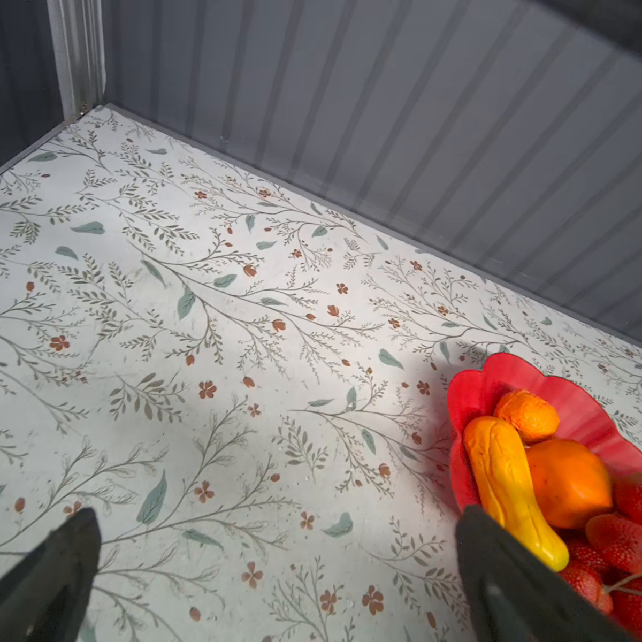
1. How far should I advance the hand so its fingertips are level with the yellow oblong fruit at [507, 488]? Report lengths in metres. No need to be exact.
0.15 m
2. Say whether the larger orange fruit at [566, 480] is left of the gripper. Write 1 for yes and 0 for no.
0
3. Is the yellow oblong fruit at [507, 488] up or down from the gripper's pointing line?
down
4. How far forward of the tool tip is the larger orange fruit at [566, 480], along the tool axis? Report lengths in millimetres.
153 mm
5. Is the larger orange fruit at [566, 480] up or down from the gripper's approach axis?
down
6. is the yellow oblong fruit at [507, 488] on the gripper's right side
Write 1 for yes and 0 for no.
1
